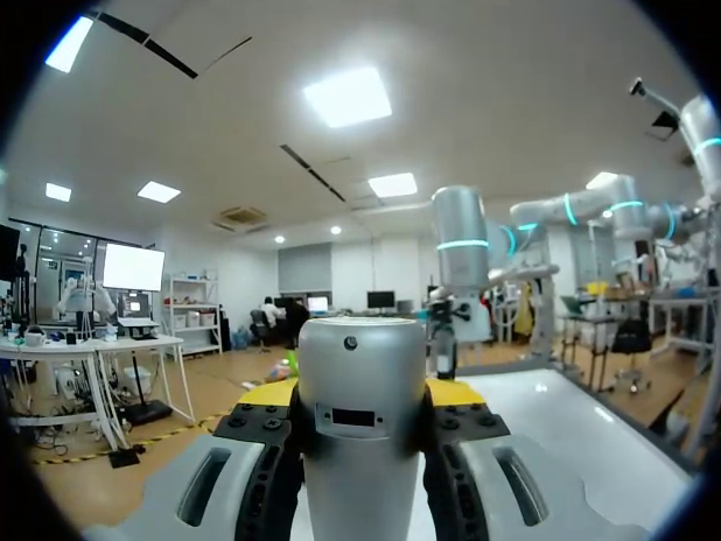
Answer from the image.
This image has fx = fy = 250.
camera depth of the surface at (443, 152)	254 cm
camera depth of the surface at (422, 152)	257 cm
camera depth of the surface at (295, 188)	333 cm
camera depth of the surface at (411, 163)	283 cm
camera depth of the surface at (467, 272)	40 cm
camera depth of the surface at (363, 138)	232 cm
